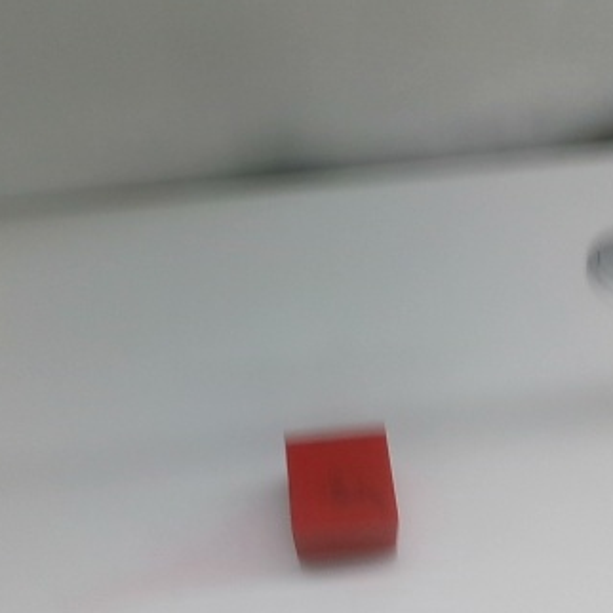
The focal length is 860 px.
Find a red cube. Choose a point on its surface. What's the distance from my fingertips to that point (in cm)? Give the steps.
Where the fingertips would meet: at (339, 551), depth ≈ 11.9 cm
Red cube: at (339, 473), depth ≈ 40.6 cm
Forward = object depth - fingertip depth = 40.6 - 11.9 = 28.7 cm
Right of the fingertips ≈ 1.6 cm
Down from the fingertips ≈ 3.9 cm
Straight-line distance = √(forward² + right² + down²) = √(28.7² + 1.6² + 3.9²) = 29.0 cm
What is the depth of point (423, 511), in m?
0.45
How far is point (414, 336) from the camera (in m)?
0.51
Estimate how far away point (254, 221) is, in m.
0.56
